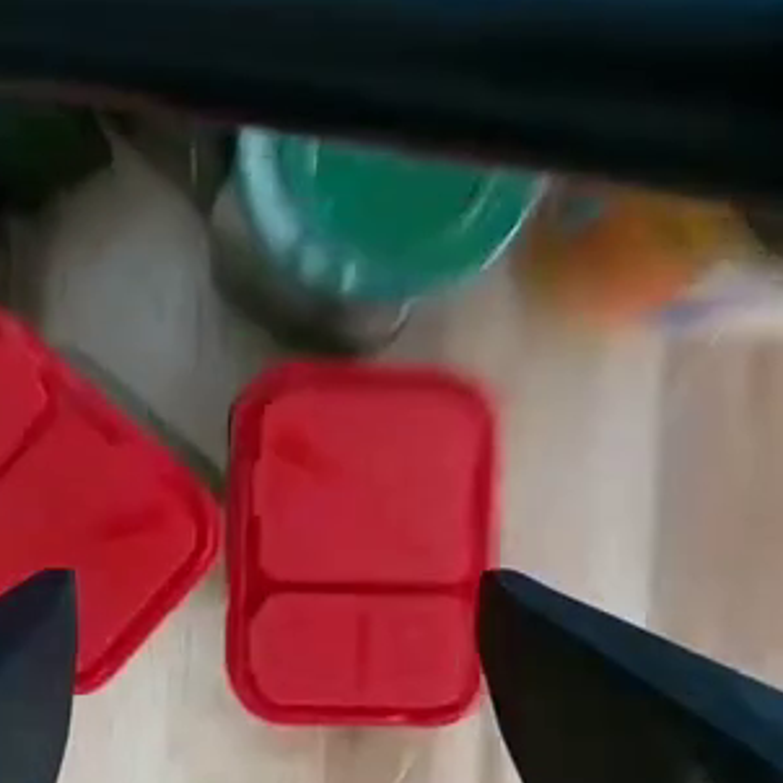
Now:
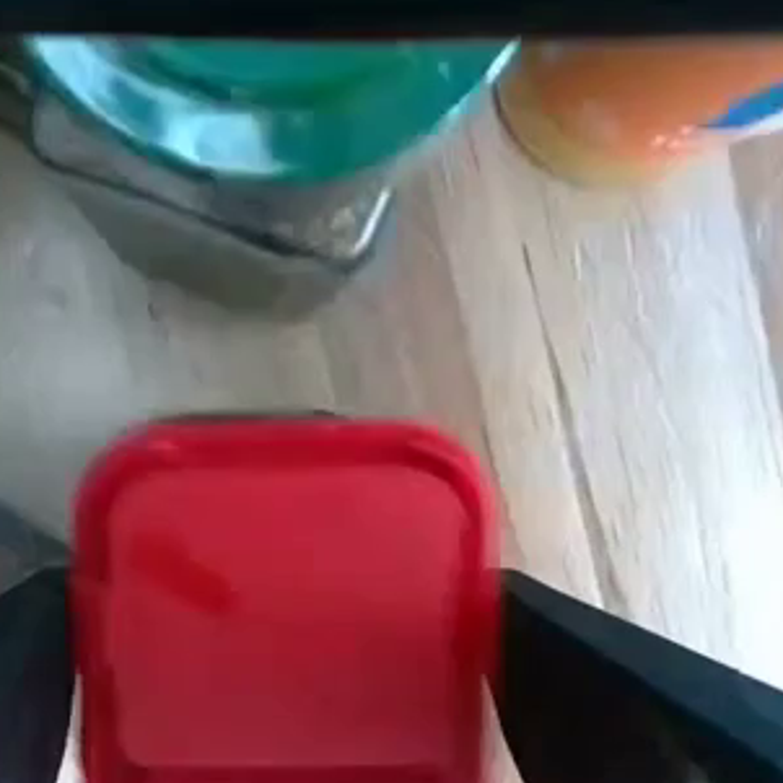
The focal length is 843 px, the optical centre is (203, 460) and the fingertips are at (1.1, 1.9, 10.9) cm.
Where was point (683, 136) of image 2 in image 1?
[627, 322]
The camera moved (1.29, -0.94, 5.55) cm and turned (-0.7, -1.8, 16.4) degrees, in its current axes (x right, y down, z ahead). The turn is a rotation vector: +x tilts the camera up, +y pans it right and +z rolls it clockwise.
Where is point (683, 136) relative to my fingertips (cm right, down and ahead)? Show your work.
Same point in image 1: (627, 322)
Lens distortion: small
With the camera's turn undone = (627, 322) rotated by (0.7, 1.8, -16.4) degrees = (603, 189)
Parallax in x = 603 - 683 = -80 px
Pixels from centre = 603 - 203 = 400 px
Depth = (focal length × move right - pixels from centre × move ahead) / parallax = (843 × 1.29 - 400 × 5.55) / (-80) = (1087.47 - 2220) / (-80) = -1132.53 / (-80) = 14.2 cm
Right of the camera = (x - centre x) × depth / focal length = (683 - 203) × 14.2 / 843 = 8.1 cm
Down from the camera = (y - centre y) × depth / focal length = (136 - 460) × 14.2 / 843 = -5.5 cm
From the fingertips = (right, down, depth) - fingertips = (8.1, -5.5, 14.2) - (1.1, 1.9, 10.9) = (7.0, -7.4, 3.3) cm
Between the fingers? no
